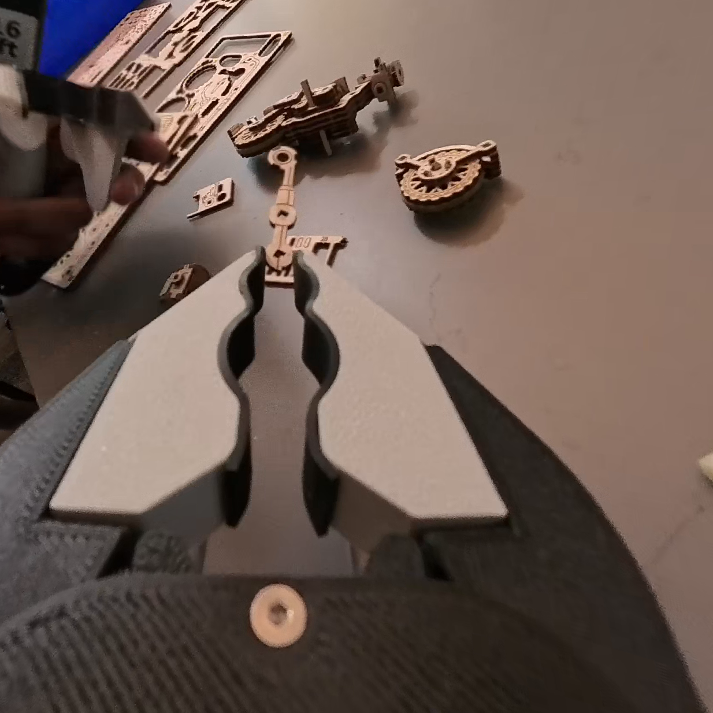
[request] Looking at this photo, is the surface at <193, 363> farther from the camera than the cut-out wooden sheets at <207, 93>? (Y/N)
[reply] N
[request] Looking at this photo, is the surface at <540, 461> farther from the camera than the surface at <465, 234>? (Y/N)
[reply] N
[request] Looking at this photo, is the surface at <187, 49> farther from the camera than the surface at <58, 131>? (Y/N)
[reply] Y
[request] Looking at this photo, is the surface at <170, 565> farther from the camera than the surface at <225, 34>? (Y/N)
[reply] N
